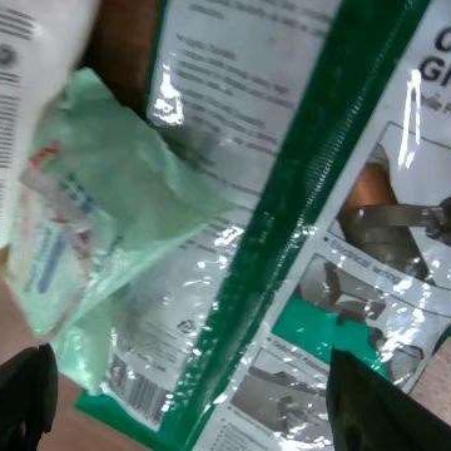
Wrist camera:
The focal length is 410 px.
L/R of the teal packet at (117,202) w.r.t. gripper: Left.
the teal packet at (117,202) observed depth: 13.3 cm.
wrist frame vert delta from the tool axis to the teal packet at (117,202): Up: 2.2 cm.
